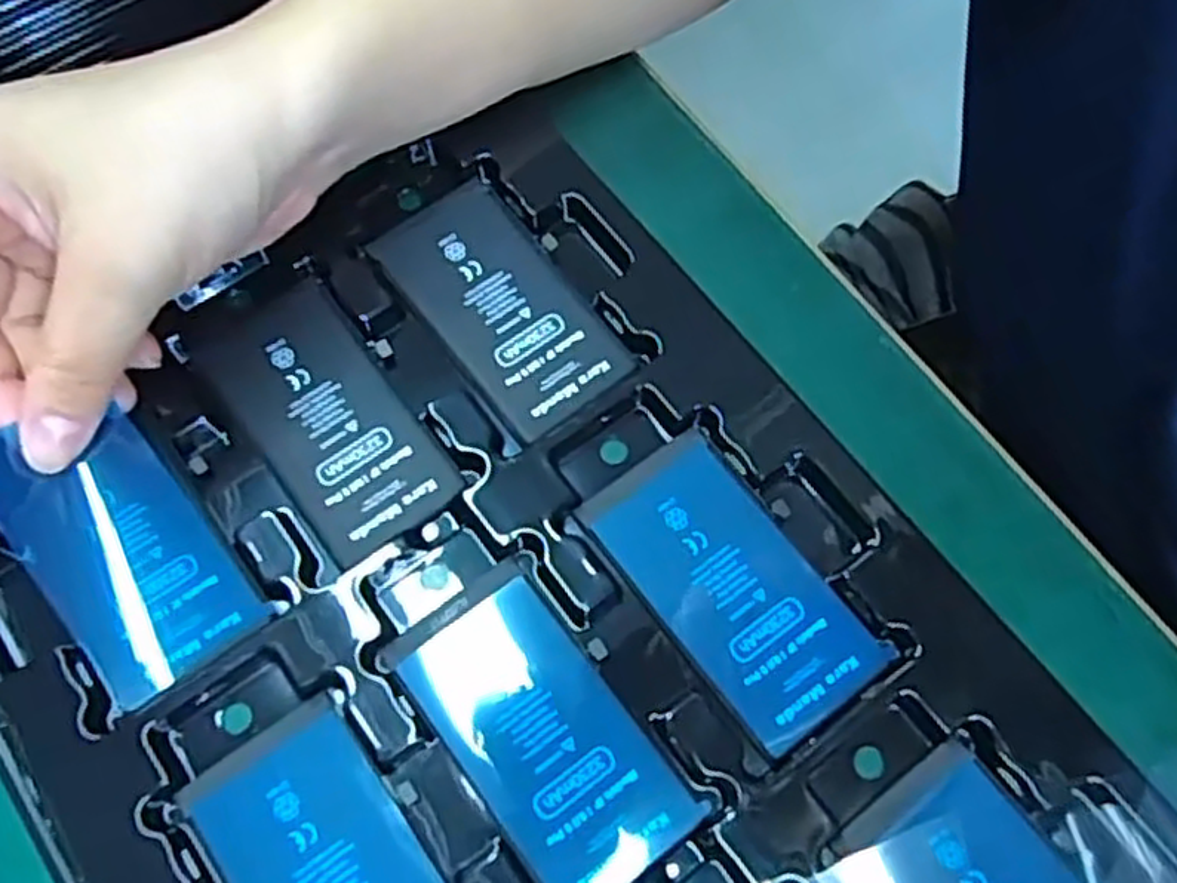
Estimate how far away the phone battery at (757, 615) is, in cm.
26.7
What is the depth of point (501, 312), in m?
0.29
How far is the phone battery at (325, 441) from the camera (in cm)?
28.2
